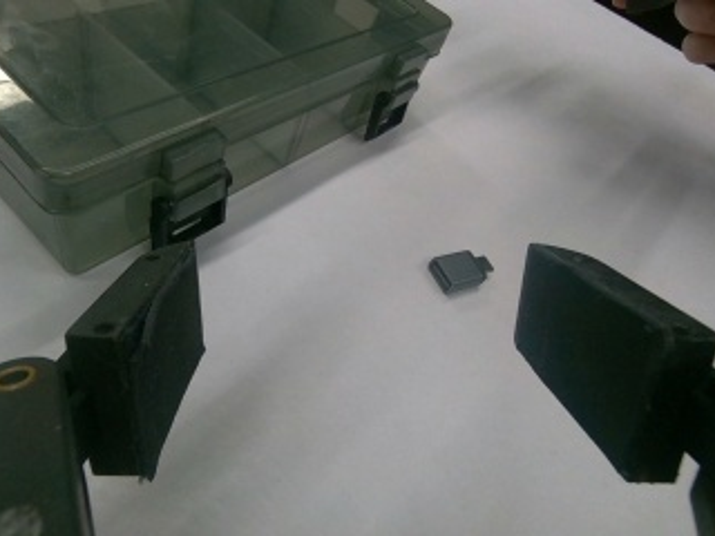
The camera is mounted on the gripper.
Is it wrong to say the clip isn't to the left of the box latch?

No

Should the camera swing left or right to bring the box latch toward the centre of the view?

Left

